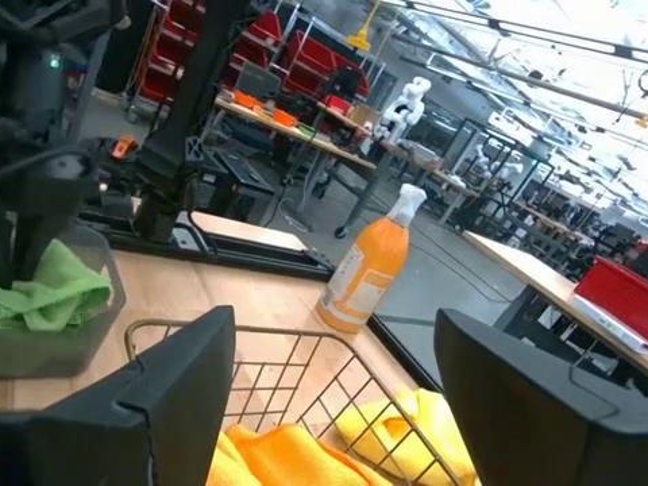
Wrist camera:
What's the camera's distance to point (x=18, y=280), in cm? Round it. approximately 33 cm
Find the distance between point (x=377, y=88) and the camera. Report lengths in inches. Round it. approximately 195 in
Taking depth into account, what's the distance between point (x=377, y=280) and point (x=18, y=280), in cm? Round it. approximately 47 cm
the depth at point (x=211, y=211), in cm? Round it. approximately 228 cm
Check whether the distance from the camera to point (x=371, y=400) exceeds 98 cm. no
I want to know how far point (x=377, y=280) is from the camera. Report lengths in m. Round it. approximately 0.67 m
